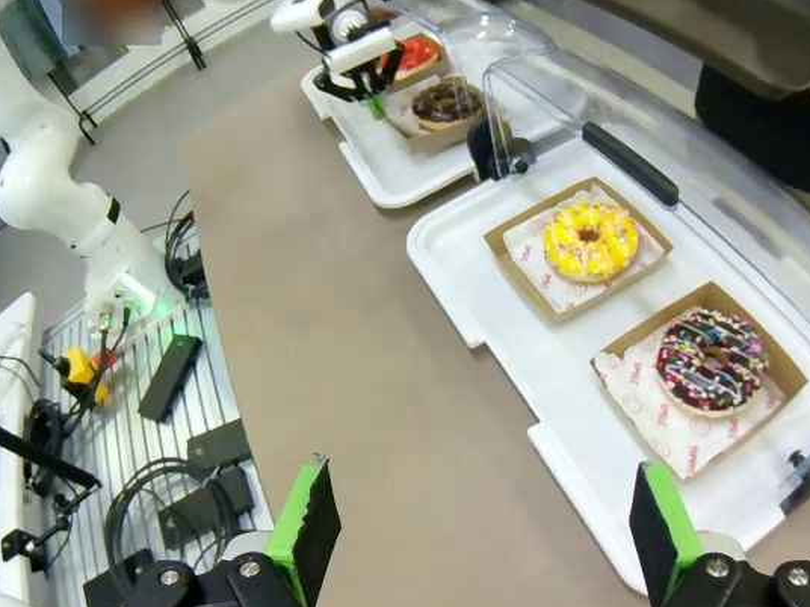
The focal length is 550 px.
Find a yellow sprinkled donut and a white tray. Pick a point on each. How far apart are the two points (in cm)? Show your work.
Yellow sprinkled donut: at (591, 237), depth ≈ 52.6 cm
White tray: at (591, 449), depth ≈ 43.8 cm
Difference in the image plane ≈ 18.9 cm
Depth difference = 52.6 − 43.8 = 8.8 cm
Straight-line distance = √(difference in the image plane² + depth difference²) = √(18.9² + 8.8²) = 20.8 cm
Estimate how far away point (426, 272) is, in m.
0.558
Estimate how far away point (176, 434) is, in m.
0.730
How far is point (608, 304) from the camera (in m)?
0.509
